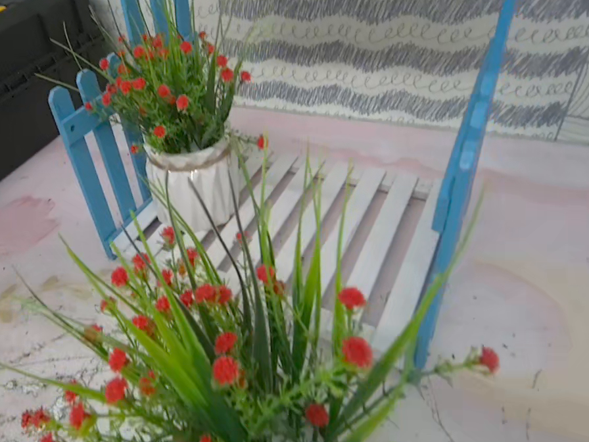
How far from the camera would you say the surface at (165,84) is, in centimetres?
33.6cm
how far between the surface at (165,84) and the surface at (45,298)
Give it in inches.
8.8in
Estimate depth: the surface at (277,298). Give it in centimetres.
20.1cm
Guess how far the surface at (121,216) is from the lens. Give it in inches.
17.0in
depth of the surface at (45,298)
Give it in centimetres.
38.0cm
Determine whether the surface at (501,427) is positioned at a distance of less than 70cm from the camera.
Yes
